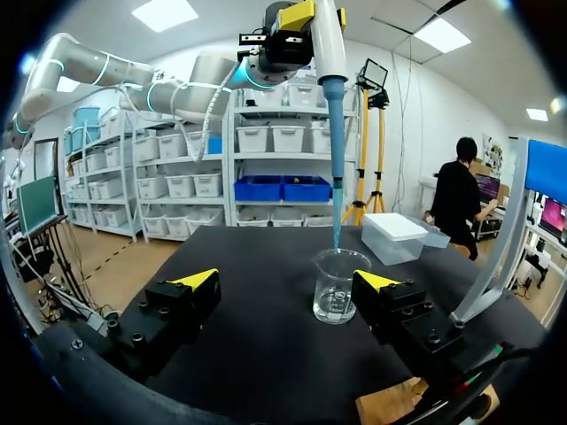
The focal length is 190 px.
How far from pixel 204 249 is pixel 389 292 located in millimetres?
387

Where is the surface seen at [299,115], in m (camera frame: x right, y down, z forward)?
(0.123, -0.892, 1.662)

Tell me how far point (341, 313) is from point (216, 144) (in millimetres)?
1711

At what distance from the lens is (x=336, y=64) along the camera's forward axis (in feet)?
0.349

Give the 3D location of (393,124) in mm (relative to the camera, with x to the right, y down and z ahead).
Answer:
(1358, -1059, 1937)

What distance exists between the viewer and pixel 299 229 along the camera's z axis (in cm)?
49.1

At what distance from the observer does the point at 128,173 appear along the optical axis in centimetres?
169.8

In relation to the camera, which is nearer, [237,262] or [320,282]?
[320,282]

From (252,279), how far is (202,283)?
218 mm

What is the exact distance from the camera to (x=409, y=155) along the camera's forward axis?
2.060 metres

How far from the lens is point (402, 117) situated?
1900 mm

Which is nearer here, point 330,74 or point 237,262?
point 330,74

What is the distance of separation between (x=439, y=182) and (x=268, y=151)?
1.519 meters

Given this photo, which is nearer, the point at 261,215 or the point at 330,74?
the point at 330,74

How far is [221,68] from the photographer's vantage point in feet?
0.899

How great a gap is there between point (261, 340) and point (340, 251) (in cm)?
14.6

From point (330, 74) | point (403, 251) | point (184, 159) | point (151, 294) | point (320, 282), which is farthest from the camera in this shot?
point (184, 159)

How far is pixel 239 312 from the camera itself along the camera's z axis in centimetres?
21.7

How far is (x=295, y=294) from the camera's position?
0.257 meters

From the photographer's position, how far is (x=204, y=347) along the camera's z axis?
15.3 cm

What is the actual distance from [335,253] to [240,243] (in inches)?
10.03

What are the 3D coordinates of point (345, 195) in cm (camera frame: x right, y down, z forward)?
(61.1, -12.8, 188.4)

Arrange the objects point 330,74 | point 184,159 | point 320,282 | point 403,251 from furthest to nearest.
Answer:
1. point 184,159
2. point 403,251
3. point 320,282
4. point 330,74
